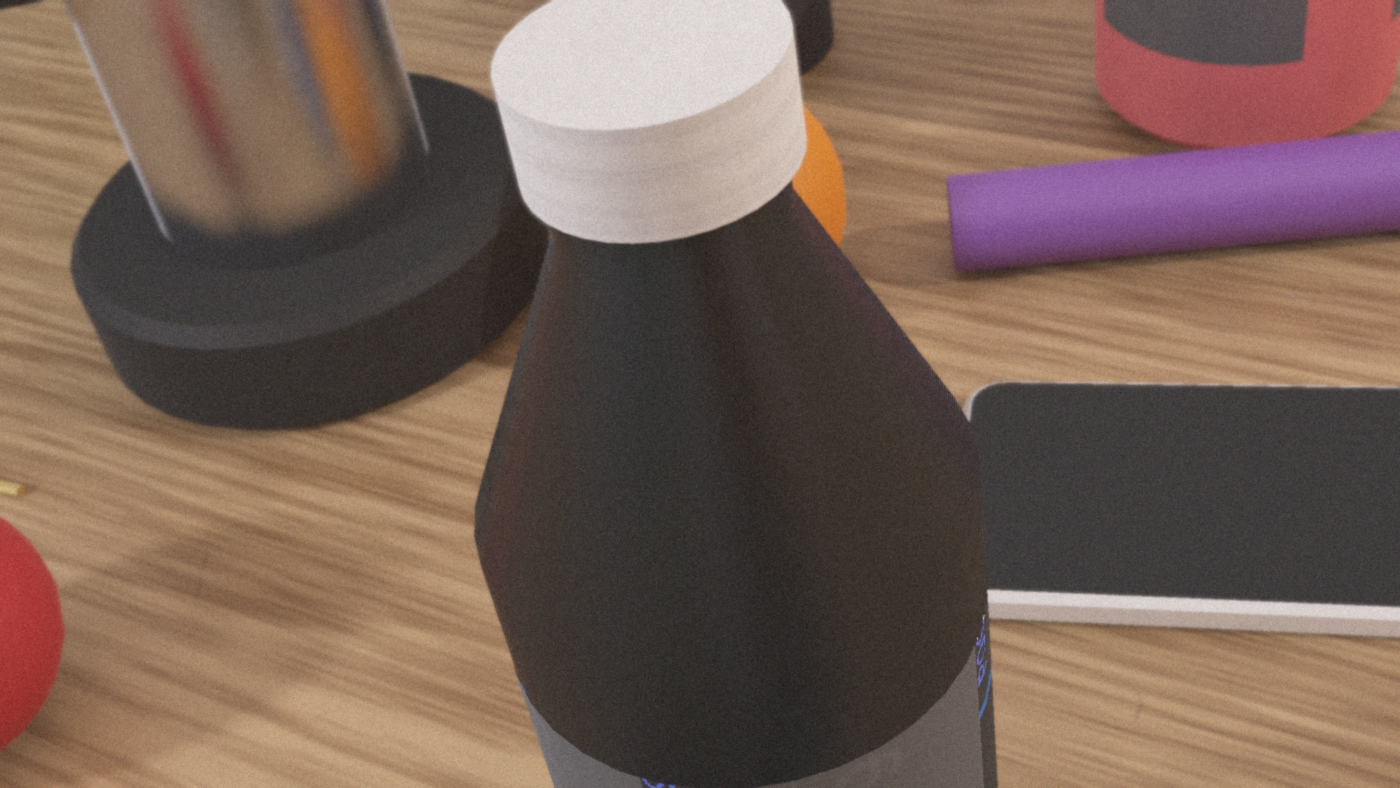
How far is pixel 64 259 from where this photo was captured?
521mm

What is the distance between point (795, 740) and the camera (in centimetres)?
19.3

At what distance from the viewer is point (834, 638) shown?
18.5 centimetres

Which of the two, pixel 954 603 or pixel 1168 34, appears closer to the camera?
pixel 954 603

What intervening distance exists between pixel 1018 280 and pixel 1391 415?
4.05 inches

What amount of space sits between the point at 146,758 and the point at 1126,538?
0.703ft

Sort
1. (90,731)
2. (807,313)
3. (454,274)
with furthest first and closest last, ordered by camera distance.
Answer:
1. (454,274)
2. (90,731)
3. (807,313)

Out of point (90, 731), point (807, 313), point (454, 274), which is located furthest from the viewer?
point (454, 274)

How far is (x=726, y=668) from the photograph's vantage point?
7.26 inches

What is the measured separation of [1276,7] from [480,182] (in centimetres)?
21.0

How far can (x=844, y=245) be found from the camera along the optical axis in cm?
46.9

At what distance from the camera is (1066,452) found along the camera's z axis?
0.386m

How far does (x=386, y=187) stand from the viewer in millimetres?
442

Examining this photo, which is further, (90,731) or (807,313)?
(90,731)

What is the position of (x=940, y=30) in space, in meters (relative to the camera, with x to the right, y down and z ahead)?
(0.077, -0.116, 0.547)

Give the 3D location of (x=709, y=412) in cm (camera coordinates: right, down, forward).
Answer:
(0.1, 0.2, 17.6)

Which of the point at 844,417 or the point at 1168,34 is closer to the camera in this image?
the point at 844,417

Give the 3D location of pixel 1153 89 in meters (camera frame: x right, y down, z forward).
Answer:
(0.124, -0.083, 0.469)

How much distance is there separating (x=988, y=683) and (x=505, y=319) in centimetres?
25.7

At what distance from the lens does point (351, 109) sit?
0.424 m

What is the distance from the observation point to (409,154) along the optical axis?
450 millimetres

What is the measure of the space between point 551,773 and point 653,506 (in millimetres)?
61

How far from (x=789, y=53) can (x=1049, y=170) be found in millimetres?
285
